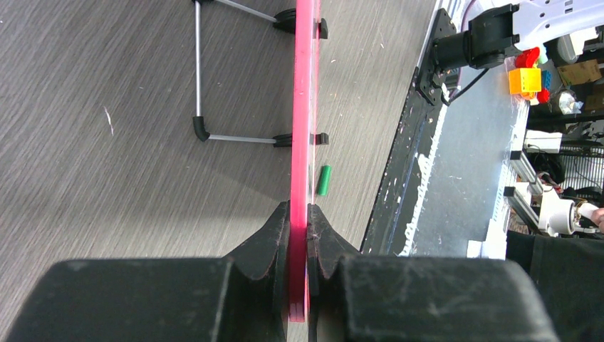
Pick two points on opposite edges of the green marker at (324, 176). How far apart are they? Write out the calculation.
Physical span ~ 4.2 cm
Edges: (321, 195), (326, 165)
Span in the image = sqrt((326 - 321)**2 + (195 - 165)**2) = 30 px
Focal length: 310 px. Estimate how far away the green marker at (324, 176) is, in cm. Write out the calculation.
Distance = focal length * physical span / span in the image = 310 * 4.2 / 30 = 43.4 cm
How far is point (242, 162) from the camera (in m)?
0.352
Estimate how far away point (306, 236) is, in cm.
10.8
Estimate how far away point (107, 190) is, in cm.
27.0
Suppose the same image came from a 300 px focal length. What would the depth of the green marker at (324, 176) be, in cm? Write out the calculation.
Distance = focal length * physical span / span in the image = 300 * 4.2 / 30 = 42.0 cm
